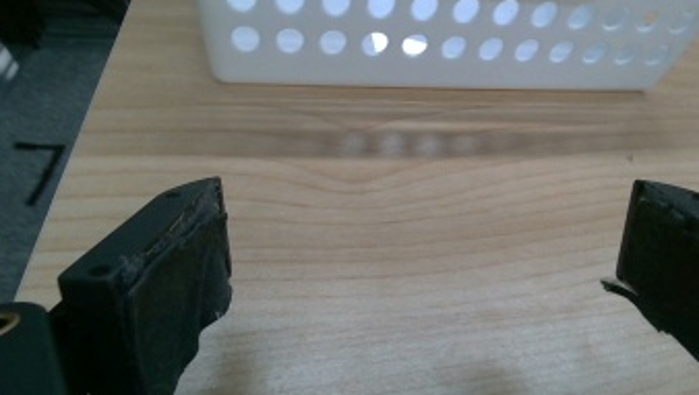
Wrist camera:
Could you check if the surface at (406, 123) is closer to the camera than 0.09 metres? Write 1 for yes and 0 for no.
0
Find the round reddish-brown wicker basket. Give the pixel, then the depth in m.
I'd need a view that shows the round reddish-brown wicker basket, and this one doesn't.
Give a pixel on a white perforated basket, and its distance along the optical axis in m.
(458, 15), 0.155 metres
